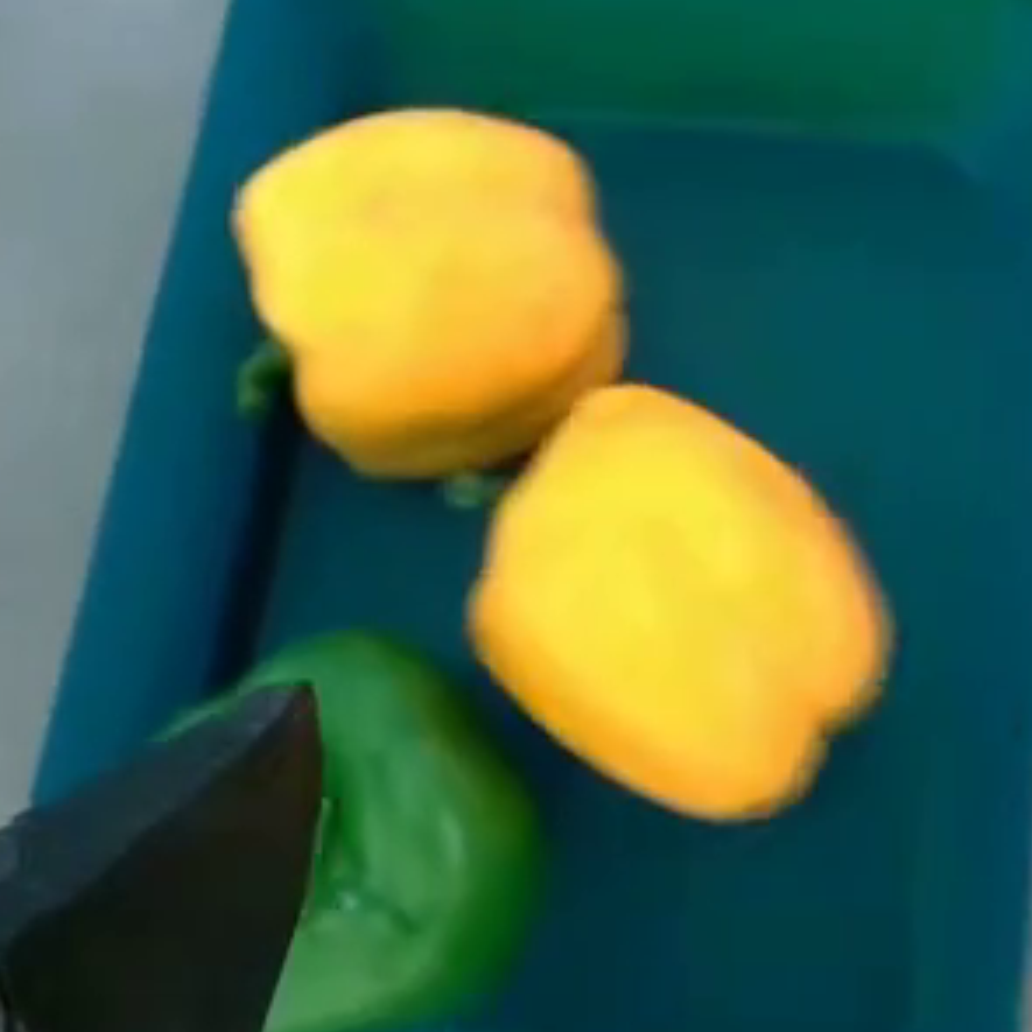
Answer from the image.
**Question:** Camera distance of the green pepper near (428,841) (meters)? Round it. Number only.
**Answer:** 0.19

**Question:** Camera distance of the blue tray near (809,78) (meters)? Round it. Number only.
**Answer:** 0.28

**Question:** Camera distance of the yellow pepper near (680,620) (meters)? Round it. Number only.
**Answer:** 0.20

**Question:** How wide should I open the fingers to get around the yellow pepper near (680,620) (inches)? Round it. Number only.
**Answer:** 3

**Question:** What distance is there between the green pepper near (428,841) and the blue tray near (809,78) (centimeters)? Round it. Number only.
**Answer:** 20

